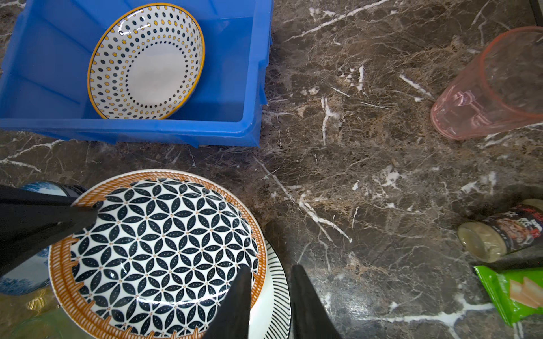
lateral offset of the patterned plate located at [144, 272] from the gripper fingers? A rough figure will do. It's 13 centimetres to the left.
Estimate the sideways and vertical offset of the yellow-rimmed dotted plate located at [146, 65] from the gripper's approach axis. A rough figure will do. Go 21 centimetres to the left and 9 centimetres up.
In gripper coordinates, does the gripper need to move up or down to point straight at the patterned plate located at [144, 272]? For pointing at the patterned plate located at [144, 272], the required vertical shift in the end effector's frame is down.
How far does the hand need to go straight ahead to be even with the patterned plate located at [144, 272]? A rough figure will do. That'd be 7 centimetres.
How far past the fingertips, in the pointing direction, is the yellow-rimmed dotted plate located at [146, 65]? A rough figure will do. 31 centimetres forward.
